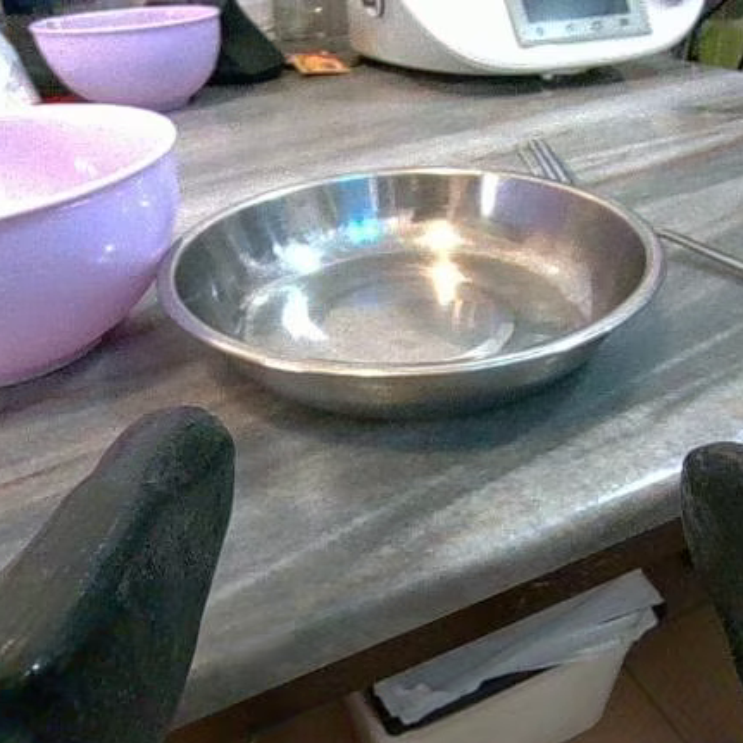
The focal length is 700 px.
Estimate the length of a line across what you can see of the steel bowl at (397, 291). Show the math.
Physical size: about 14.4 cm
Opposite edges: (166, 310), (661, 271)
Size in pixels = sqrt((661 - 166)^2 + (310 - 271)^2) = 497 px
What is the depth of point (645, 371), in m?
0.210
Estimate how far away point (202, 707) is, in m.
0.141
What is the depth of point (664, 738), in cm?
85.8
